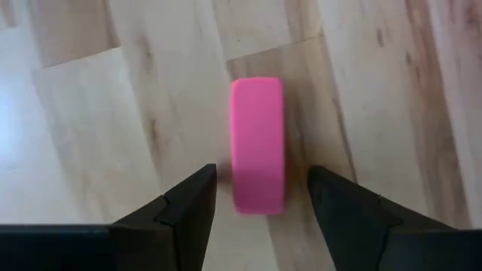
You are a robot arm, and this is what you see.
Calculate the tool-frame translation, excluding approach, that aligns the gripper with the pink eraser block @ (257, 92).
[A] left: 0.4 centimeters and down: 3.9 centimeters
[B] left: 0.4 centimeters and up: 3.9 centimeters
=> [B] left: 0.4 centimeters and up: 3.9 centimeters
